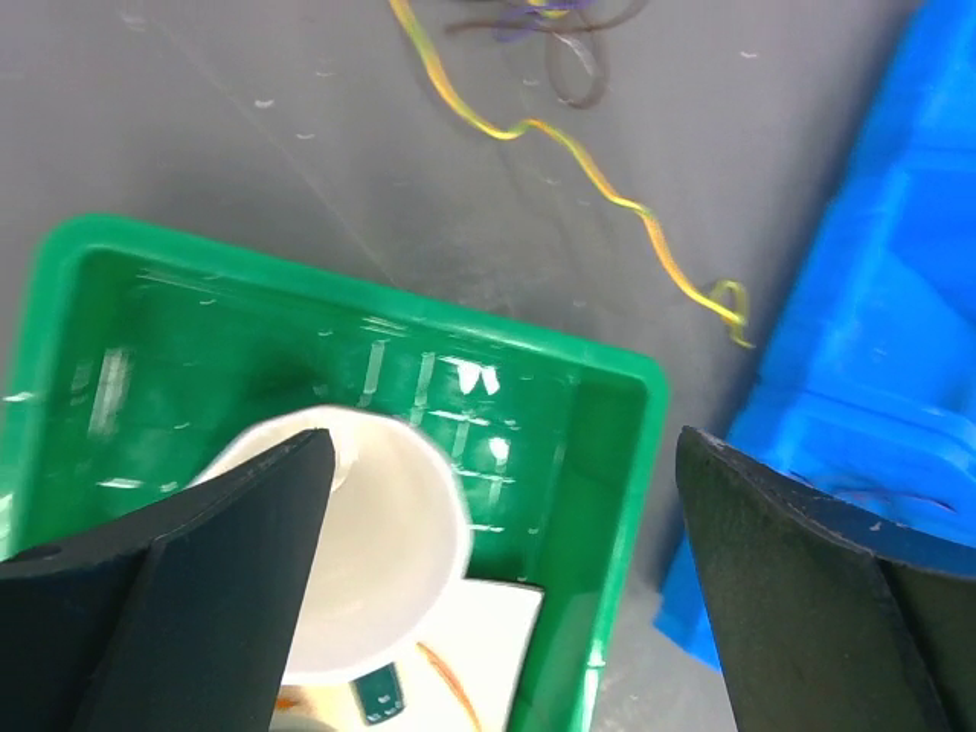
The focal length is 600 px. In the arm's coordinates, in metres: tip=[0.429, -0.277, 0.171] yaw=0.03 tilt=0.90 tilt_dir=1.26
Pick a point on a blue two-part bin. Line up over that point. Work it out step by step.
Blue two-part bin: pixel (859, 410)
Spot straight below the gripper: (384, 394)
Error right in the picture ≈ 0.229 m
Error up in the picture ≈ -0.011 m
Picture right, in the arm's axes = (cos(yaw), sin(yaw)) = (cos(0.03), sin(0.03)) = (1.000, 0.030)
Picture up, in the arm's axes = (-sin(yaw), cos(yaw)) = (-0.030, 1.000)
Move = error right * picture right + error up * picture up = 0.229 * (1.000, 0.030) + (-0.011) * (-0.030, 1.000) = (0.229, -0.004) m
Target = tip + move = (0.429, -0.277) + (0.229, -0.004) = (0.658, -0.281) m
Distance to move = sqrt(0.229^2 + (-0.004)^2) = 0.229 m
Lined up already (within 0.02 m)? 0.229 >= 0.02, so no
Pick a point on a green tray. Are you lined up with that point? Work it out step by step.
Green tray: pixel (168, 339)
Spot straight below the gripper: (384, 394)
Error right in the picture ≈ -0.091 m
Error up in the picture ≈ 0.027 m
Picture right, in the arm's axes = (cos(yaw), sin(yaw)) = (cos(0.03), sin(0.03)) = (1.000, 0.030)
Picture up, in the arm's axes = (-sin(yaw), cos(yaw)) = (-0.030, 1.000)
Move = error right * picture right + error up * picture up = -0.091 * (1.000, 0.030) + 0.027 * (-0.030, 1.000) = (-0.092, 0.024) m
Target = tip + move = (0.429, -0.277) + (-0.092, 0.024) = (0.337, -0.253) m
Distance to move = sqrt((-0.092)^2 + 0.024^2) = 0.095 m
Lined up (within 0.02 m)? 0.095 >= 0.02, so no
